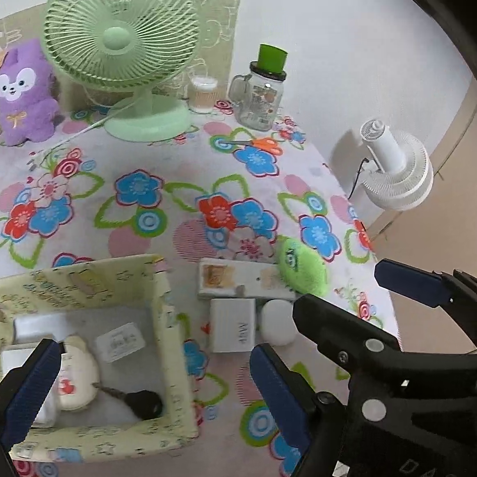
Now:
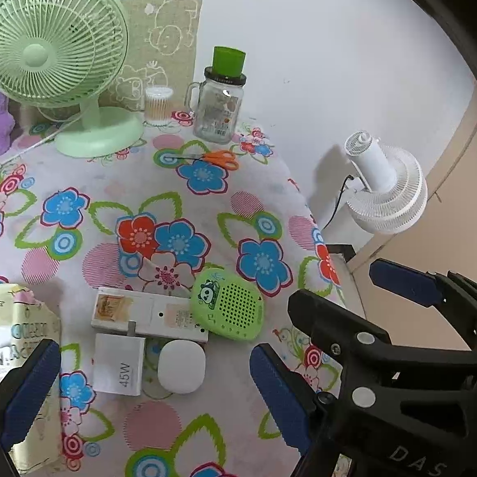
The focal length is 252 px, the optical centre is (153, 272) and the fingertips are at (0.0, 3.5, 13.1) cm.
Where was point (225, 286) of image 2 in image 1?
[301, 253]
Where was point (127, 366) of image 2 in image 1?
[244, 324]
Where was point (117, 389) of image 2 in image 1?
[236, 346]
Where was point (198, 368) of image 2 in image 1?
[292, 321]
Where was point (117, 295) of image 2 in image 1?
[220, 265]
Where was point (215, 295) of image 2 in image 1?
[296, 261]
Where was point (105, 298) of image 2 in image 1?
[209, 268]
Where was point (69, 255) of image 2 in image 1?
[157, 232]
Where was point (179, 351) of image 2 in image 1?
[277, 308]
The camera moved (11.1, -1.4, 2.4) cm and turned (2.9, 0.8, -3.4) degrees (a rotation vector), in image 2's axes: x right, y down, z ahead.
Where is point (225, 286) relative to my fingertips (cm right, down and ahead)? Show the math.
In image 1: (301, 253)
Lens distortion: too large to triangulate
Estimated depth ≈ 26.8 cm
Right of the camera ≈ 7.9 cm
Down from the camera ≈ 1.5 cm
Offset = (right, down, depth) - fingertips = (7.9, 1.5, 26.8) - (0.0, 3.5, 13.1) = (7.9, -2.0, 13.7) cm
Would the fingertips close on that exact spot? no
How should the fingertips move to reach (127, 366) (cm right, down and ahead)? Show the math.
In image 1: (244, 324)
Lens distortion: too large to triangulate
Estimated depth ≈ 22.0 cm
Right of the camera ≈ -2.4 cm
Down from the camera ≈ 8.6 cm
Offset = (right, down, depth) - fingertips = (-2.4, 8.6, 22.0) - (0.0, 3.5, 13.1) = (-2.4, 5.1, 8.9) cm
Would the fingertips close on that exact spot? no
